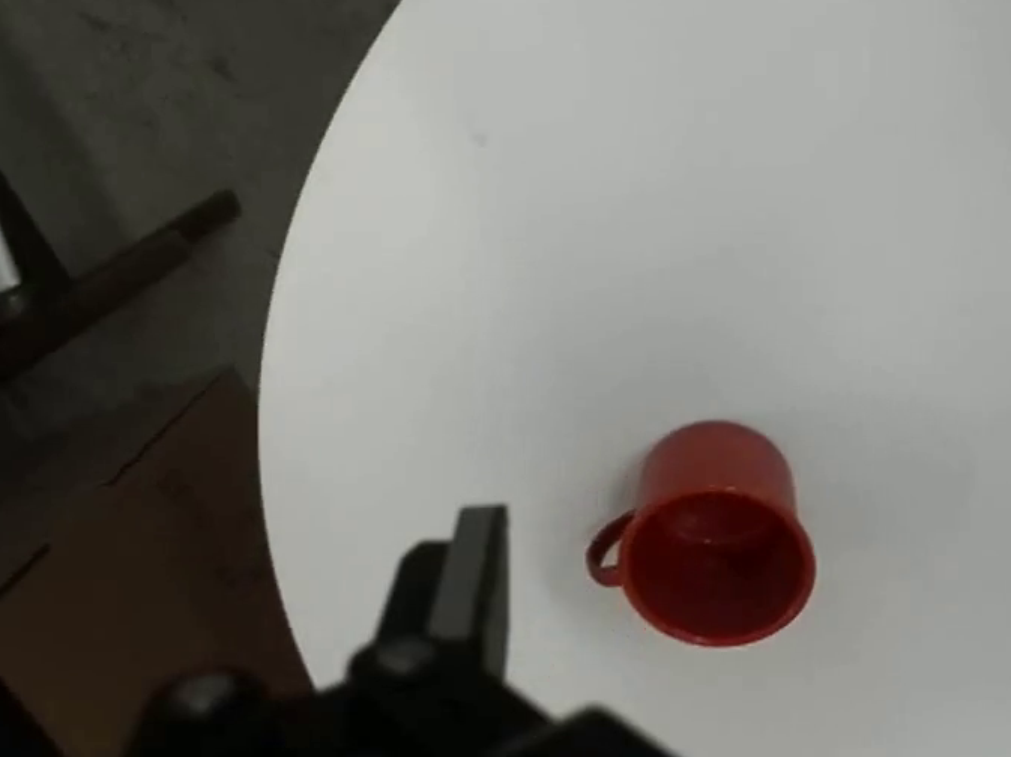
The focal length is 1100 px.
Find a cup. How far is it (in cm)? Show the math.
Location: (714, 469)
Edges: (661, 629), (778, 449)
Apparent span = sqrt((778 - 661)^2 + (629 - 449)^2) = 215 px
Physical span: about 10.7 cm
Distance from the camera = focal length * physical span / apparent span = 1100 * 10.7 / 215 = 54.7 cm
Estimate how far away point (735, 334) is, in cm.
55.2
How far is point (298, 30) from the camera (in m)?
1.231
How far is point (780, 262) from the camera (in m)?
0.532
